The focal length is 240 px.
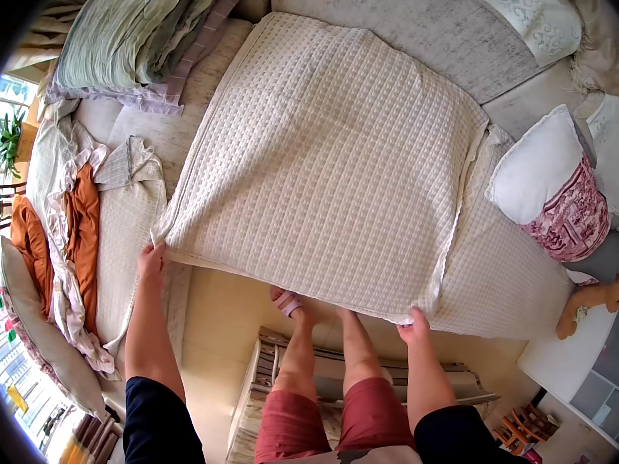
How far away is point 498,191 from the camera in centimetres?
54.4

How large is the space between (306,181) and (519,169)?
1.988 feet

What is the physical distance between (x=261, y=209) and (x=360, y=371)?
0.523 metres

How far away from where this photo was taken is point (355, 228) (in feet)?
1.805

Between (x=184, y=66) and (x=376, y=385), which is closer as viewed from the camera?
(x=184, y=66)

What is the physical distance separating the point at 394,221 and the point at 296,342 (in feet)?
1.806

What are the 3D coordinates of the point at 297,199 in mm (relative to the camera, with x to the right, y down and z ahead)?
(-26, -70, 523)

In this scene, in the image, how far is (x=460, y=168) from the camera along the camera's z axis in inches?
22.09

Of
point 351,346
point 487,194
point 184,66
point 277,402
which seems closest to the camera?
point 184,66

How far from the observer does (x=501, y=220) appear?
1.964ft

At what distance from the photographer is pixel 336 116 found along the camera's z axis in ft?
1.567

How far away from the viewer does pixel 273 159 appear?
0.485 meters

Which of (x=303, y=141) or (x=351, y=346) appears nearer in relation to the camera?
(x=303, y=141)

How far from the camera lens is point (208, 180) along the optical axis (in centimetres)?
48.5

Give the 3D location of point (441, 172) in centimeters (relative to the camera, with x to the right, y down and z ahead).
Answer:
(33.1, -15.2, 52.5)

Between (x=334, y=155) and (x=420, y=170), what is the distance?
22.3 cm

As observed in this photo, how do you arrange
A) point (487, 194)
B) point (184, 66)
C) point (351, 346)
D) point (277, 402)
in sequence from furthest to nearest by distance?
point (351, 346) → point (487, 194) → point (277, 402) → point (184, 66)

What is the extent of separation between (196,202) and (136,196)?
0.642 ft

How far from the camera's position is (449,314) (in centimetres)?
63.3

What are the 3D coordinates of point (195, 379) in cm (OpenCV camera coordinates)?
(-67.2, 83.6, 106.1)

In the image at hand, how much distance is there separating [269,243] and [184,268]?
0.470m

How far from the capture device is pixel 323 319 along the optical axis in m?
1.060

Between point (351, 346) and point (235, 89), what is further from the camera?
point (351, 346)
